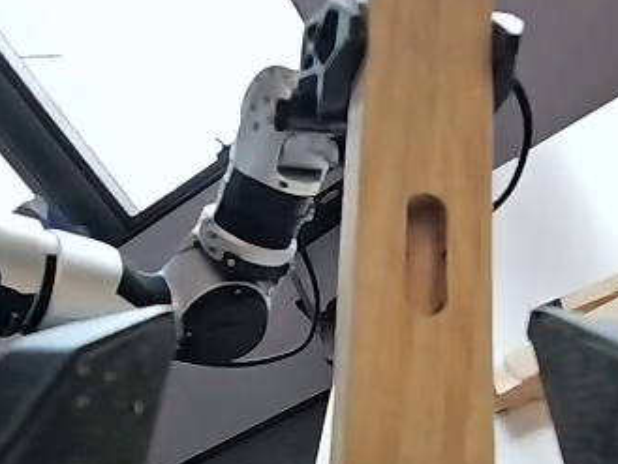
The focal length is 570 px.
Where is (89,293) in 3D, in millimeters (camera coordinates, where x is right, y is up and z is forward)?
(-146, -42, 385)

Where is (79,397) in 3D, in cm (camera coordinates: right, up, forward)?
(-2.8, -2.0, 6.8)

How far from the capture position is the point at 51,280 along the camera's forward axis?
1.223 feet

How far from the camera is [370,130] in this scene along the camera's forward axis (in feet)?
0.49

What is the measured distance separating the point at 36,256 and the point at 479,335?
0.32 metres

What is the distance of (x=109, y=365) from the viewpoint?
0.07 metres

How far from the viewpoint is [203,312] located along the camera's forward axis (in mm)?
419

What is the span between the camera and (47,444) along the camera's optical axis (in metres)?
0.06

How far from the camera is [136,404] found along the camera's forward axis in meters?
0.08

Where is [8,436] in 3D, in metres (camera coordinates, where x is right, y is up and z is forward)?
(-0.031, -0.021, 0.058)

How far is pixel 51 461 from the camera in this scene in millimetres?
63

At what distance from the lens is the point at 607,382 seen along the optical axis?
0.235 feet

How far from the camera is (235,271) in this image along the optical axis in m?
0.41
